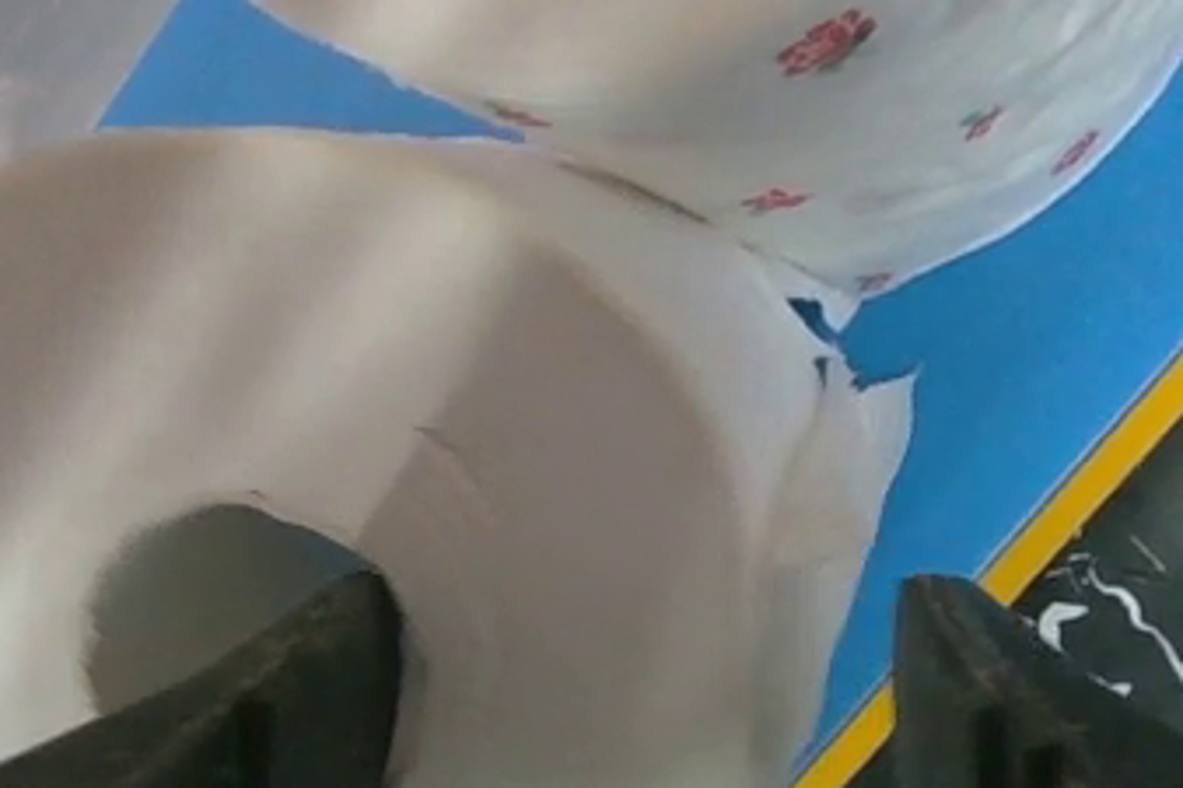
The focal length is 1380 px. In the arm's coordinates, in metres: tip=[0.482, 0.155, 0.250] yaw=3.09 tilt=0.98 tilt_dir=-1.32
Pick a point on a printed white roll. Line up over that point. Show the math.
Printed white roll: at (467, 362)
Where the gripper would land: (648, 602)
Error right in the image ≈ -0.010 m
Error up in the image ≈ 0.025 m
Image right, in the arm's axes = (cos(yaw), sin(yaw)) = (cos(3.09), sin(3.09)) = (-0.999, 0.052)
Image up, in the arm's axes = (-sin(yaw), cos(yaw)) = (-0.052, -0.999)
Move = error right × image right + error up × image up = -0.010 × (-0.999, 0.052) + 0.025 × (-0.052, -0.999) = (0.009, -0.025) m
Goal = tip + move = (0.482, 0.155) + (0.009, -0.025) = (0.491, 0.130) m
Length of the move = √(0.009² + (-0.025)²) = 0.027 m
Lined up before moving (within 0.02 m)? 0.027 ≥ 0.02, so no
